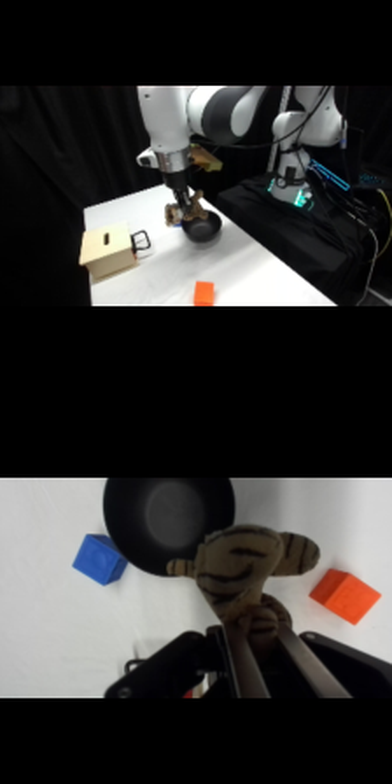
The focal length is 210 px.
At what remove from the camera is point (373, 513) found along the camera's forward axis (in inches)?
12.42

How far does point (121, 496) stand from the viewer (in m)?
0.30

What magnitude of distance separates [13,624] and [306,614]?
532mm

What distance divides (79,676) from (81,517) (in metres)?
0.30

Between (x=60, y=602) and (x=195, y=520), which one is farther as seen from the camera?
(x=60, y=602)

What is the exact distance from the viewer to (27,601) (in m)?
0.39

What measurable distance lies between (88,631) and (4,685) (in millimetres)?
226

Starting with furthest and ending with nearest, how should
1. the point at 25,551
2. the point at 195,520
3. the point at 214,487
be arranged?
the point at 25,551, the point at 195,520, the point at 214,487

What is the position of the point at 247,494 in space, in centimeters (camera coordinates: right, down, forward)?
(7.7, -14.7, 32.3)

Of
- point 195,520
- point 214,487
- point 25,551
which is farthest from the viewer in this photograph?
point 25,551

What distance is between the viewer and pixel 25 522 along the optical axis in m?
0.36

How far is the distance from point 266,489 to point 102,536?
26.4cm

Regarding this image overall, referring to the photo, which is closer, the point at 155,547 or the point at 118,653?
the point at 155,547

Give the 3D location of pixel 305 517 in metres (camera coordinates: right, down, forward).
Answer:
(0.166, -0.113, 0.323)

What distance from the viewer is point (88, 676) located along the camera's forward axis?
0.41 m

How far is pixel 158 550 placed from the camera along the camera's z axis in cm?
33.8

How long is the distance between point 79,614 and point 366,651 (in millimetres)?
505

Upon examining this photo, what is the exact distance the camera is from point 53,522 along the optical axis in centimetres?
35.3

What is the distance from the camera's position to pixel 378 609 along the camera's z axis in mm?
344

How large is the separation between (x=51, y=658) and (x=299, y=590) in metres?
0.47

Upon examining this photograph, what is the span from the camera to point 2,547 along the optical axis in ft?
1.21

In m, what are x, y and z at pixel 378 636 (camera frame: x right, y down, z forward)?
(0.303, 0.076, 0.352)

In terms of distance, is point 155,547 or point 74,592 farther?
point 74,592
